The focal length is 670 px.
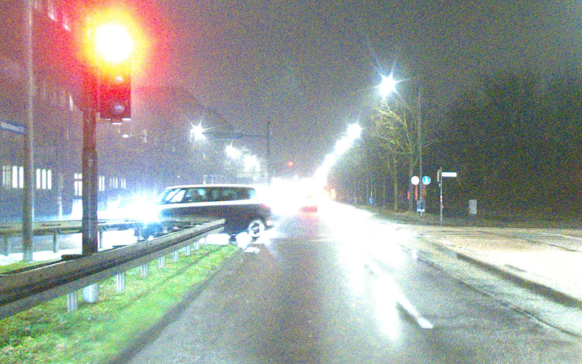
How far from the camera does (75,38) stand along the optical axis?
867 centimetres

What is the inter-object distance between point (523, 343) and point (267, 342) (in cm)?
282

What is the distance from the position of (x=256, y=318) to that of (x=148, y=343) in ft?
6.87

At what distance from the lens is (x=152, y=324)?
7.57 meters

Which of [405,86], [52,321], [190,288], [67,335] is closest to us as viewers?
[67,335]

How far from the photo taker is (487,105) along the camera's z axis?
68.9 m

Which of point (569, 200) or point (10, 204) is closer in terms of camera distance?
point (569, 200)

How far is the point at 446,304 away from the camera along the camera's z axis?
982 cm

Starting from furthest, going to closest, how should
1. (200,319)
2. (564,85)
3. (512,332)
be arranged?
(564,85) > (200,319) > (512,332)

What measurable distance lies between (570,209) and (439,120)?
12063mm

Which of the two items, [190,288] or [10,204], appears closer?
[190,288]

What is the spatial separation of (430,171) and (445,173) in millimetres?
6704

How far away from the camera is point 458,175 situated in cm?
4568

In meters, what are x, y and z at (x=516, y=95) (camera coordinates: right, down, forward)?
(23.42, -8.61, 68.96)

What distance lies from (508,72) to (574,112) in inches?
1078

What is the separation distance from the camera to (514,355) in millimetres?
6682

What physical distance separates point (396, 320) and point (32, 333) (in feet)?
14.1

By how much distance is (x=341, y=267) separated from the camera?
1503 centimetres

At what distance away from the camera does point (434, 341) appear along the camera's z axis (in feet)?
24.1

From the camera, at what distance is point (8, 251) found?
48.0ft

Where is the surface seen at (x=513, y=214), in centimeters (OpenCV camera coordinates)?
(1719, 238, 5103)

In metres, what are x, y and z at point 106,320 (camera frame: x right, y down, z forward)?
(-1.98, 1.42, 7.30)

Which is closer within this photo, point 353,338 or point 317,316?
point 353,338
